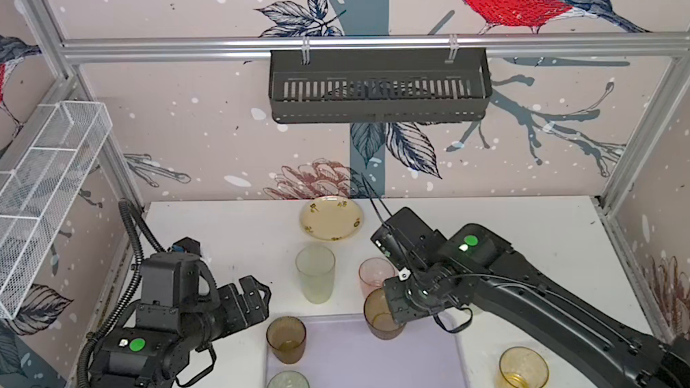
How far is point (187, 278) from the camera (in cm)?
57.9
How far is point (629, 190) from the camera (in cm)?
119.7
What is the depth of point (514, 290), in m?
0.517
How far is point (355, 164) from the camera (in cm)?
119.1
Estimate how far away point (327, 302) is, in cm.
105.2
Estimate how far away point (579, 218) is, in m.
1.202
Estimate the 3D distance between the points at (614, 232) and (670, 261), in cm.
21.2
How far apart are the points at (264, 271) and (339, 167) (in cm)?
31.4
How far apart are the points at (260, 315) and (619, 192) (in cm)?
97.4
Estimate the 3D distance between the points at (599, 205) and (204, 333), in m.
1.051
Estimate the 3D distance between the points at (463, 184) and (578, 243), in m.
0.300
